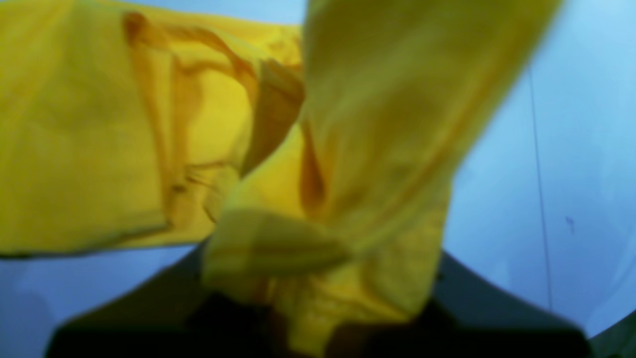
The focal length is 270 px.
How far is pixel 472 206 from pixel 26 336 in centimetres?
31.5

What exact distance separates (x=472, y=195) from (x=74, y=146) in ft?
0.917

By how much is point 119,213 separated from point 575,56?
0.418 meters

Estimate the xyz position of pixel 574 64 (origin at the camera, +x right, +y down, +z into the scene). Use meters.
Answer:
(0.259, -0.117, 0.272)

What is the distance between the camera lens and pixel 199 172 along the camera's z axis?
160 millimetres

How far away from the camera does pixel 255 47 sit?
6.67 inches

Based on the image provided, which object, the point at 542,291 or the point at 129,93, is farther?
the point at 542,291

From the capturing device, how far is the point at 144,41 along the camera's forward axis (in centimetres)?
15.7

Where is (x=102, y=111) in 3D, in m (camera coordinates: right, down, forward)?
(-0.118, -0.037, 0.147)

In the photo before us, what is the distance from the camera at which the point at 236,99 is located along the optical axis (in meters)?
0.169

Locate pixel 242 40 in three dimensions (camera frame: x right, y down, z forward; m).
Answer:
(-0.048, -0.087, 0.170)

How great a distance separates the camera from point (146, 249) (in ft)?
0.538

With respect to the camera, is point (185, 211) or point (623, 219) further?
point (623, 219)

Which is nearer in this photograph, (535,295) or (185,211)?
(185,211)

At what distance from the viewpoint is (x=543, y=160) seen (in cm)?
25.8

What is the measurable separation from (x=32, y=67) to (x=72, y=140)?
4.2 centimetres

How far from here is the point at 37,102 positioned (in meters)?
0.139

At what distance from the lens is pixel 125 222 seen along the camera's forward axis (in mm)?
154

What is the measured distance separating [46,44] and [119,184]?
8.1 centimetres

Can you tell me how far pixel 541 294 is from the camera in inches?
10.02

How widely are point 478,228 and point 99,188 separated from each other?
0.275 metres
